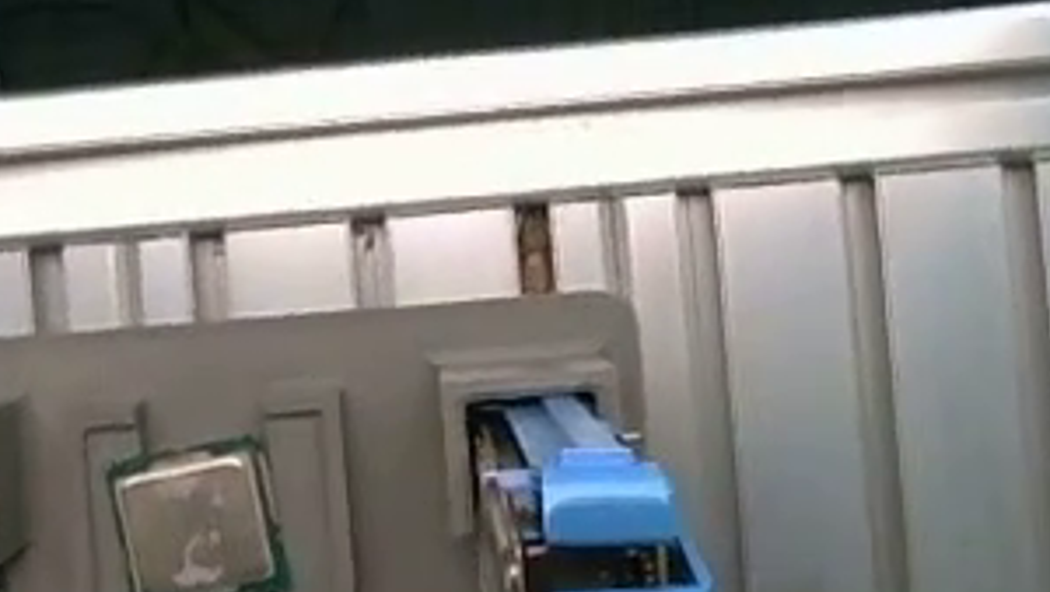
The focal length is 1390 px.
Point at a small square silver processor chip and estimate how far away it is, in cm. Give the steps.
Position in the image: (197, 530)
Edges: (125, 543), (272, 514)
Span in pixels = √((272 - 125)² + (543 - 514)²) = 150 px
True span ≈ 3.5 cm
Distance from the camera = focal length × true span / span in pixels = 1390 × 3.5 / 150 = 32.4 cm
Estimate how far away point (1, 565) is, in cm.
32.8
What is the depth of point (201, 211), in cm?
34.0
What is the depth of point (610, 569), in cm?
18.6
